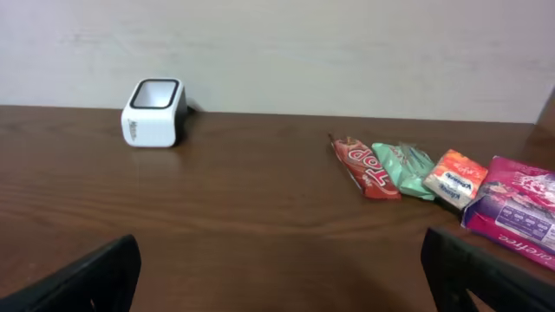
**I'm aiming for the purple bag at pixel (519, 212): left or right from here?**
I'm going with right.

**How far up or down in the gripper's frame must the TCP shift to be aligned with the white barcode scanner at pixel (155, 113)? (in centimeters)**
Move 5.6 centimeters down.

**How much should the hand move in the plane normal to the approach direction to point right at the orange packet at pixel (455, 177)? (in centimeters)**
Shift 21.5 centimeters right and 9.2 centimeters down.

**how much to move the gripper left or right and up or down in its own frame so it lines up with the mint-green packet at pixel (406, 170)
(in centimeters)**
You'd move 18.0 centimeters right and 11.0 centimeters down.

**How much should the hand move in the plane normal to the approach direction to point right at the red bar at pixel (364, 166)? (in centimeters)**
You'd move 12.8 centimeters right and 11.3 centimeters down.

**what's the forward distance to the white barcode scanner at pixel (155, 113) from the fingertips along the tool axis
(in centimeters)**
Roughly 37.0 centimeters ahead of the tips.

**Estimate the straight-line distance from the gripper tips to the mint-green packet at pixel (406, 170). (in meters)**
approx 0.347 meters

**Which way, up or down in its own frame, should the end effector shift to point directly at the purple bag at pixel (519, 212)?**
The gripper should go down.

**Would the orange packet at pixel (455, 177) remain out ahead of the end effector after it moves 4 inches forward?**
Yes.

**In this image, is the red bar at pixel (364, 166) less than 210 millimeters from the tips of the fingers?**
No.

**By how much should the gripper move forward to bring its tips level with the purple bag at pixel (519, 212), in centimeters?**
Roughly 16.8 centimeters ahead of the tips.

